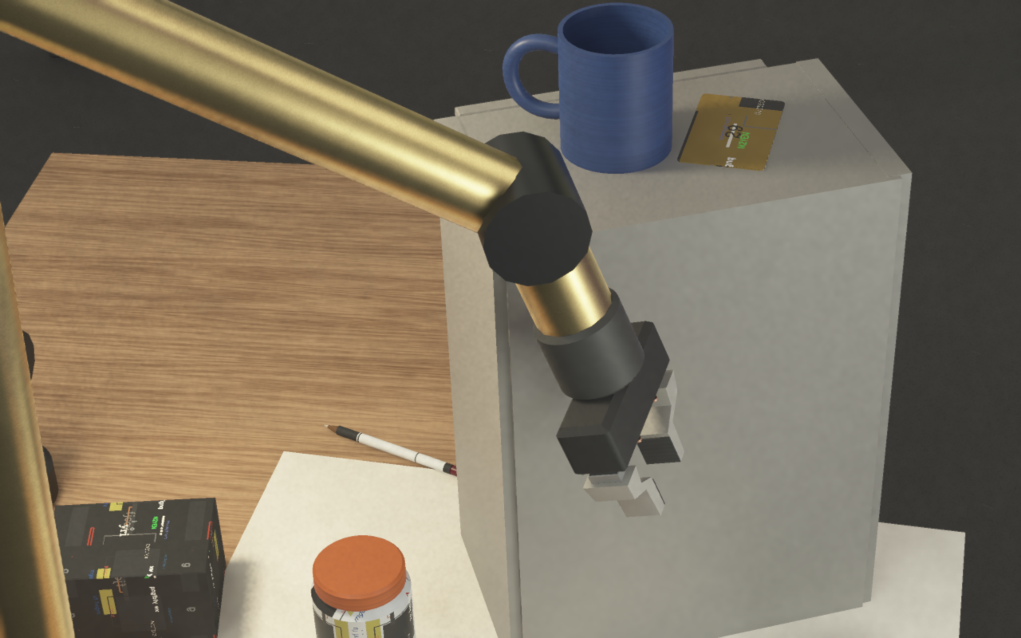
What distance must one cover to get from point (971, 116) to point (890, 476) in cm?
97.1

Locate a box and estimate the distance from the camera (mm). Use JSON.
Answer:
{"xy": [143, 568], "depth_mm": 1371}

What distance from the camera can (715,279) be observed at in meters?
1.209

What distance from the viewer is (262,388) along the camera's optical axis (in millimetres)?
1638

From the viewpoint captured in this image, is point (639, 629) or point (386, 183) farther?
point (639, 629)

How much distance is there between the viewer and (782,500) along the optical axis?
132.9cm

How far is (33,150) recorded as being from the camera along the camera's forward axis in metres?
3.396

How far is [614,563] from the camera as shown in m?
1.322

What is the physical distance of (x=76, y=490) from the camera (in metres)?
1.542

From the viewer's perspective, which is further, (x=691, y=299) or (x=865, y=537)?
(x=865, y=537)

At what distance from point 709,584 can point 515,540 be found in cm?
15.1

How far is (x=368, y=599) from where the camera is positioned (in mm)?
1291

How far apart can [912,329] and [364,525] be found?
1.563m

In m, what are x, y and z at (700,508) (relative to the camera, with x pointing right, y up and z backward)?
(0.125, -0.124, -1.314)

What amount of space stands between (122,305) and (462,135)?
79.6 centimetres

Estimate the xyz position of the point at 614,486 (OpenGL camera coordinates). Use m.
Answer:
(0.057, -0.092, -1.093)

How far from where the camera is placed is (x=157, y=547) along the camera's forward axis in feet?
4.551

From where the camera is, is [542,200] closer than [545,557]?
Yes

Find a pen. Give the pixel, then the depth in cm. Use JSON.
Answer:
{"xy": [394, 449], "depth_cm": 155.7}
